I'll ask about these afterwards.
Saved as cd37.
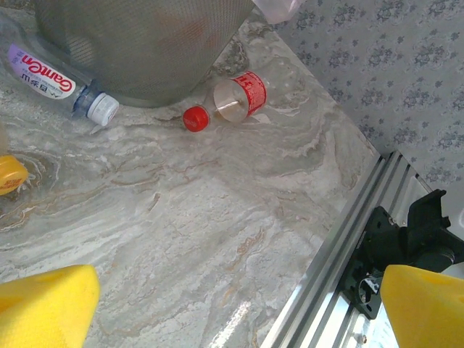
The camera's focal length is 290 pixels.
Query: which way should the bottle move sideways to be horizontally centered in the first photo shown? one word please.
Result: right
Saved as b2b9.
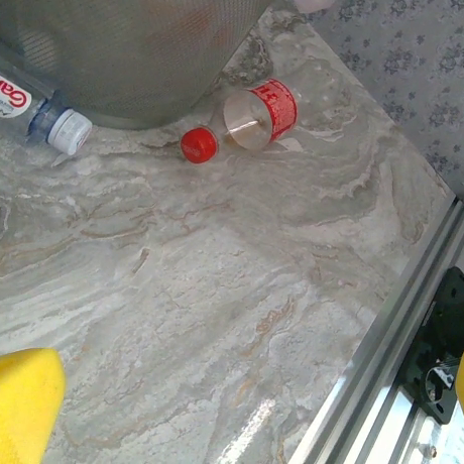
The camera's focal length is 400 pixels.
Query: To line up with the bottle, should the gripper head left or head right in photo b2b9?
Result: left
